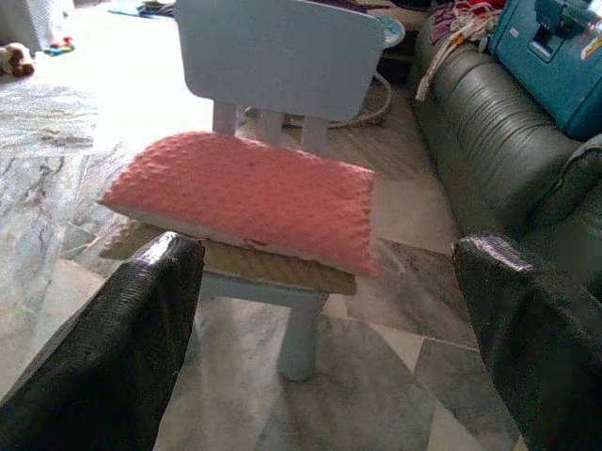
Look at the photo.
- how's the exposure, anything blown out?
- Yes, the bright light at the upper left washes out part of the floor, while the gripper fingers are quite dark.
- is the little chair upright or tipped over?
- Upright
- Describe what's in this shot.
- A small light-coloured chair with a pink bumpy cushion on its seat stands on a marble-look floor beside a dark green sofa, with two dark gripper fingers in the foreground.
- I need to know which of the surface at (34, 222) and the pillow @ (248, 192) is farther from the camera. Use a full sentence.
- Comparing the surface at (34, 222) with the pillow @ (248, 192), the object at greater depth is the surface at (34, 222).
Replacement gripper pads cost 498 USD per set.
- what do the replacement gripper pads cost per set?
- They cost 498 USD per set.
